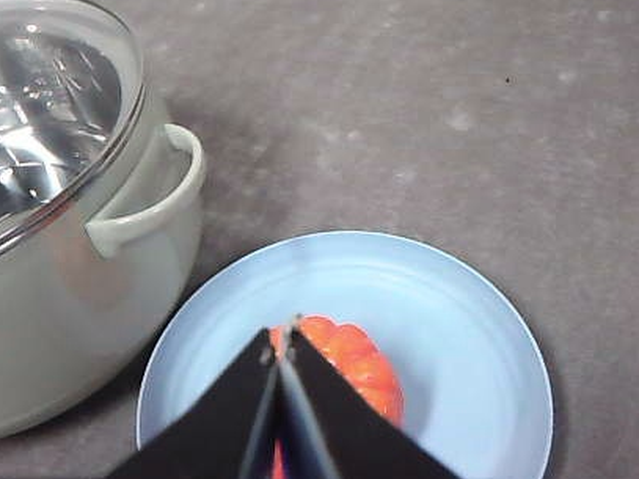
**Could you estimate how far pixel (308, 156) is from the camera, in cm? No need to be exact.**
Approx. 50cm

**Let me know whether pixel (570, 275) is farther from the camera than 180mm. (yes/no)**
Yes

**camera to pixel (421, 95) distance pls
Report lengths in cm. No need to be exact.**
Approx. 52cm

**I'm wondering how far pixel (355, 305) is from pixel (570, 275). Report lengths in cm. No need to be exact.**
Approx. 12cm

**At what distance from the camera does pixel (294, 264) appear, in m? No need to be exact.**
Approx. 0.42m

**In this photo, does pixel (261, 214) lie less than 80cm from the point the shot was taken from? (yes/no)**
Yes

